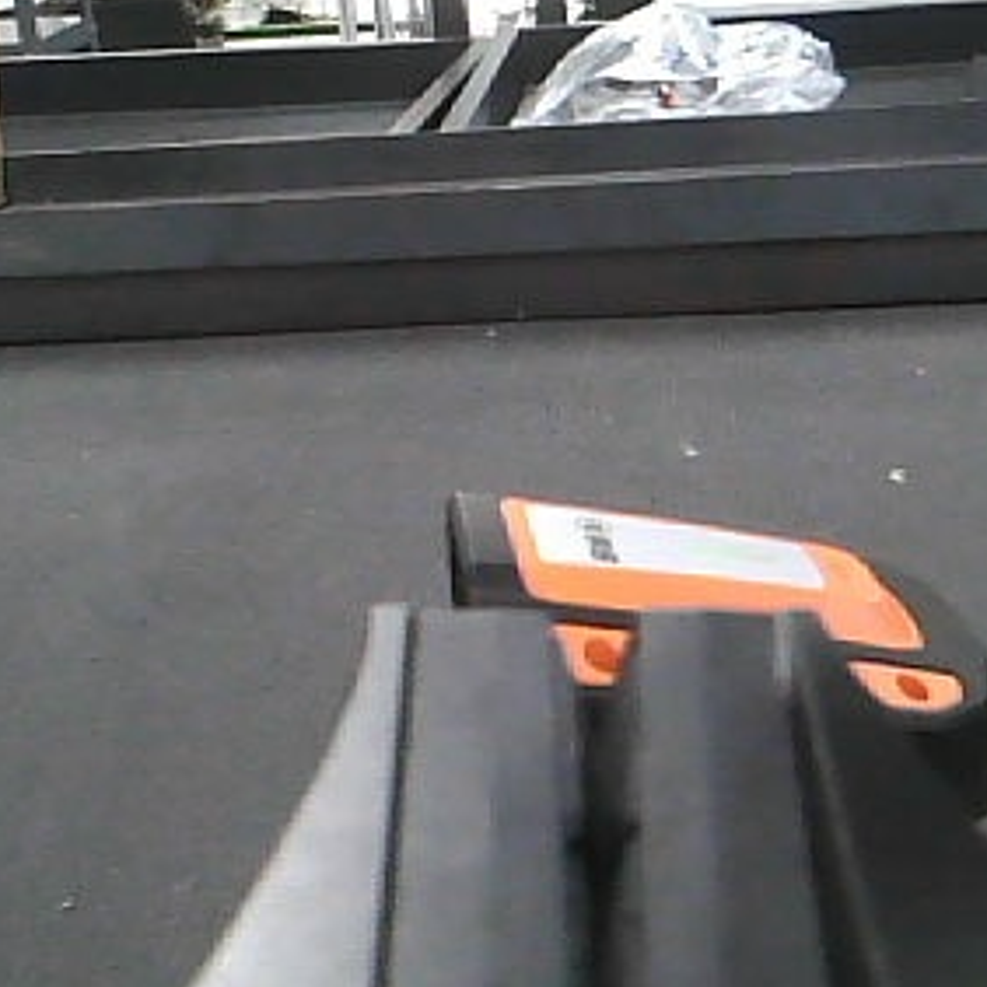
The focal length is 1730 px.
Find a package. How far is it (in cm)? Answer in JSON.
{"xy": [659, 61], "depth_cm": 161.0}
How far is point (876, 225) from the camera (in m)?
0.911
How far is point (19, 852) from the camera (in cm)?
53.4
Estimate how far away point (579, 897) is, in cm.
10.8
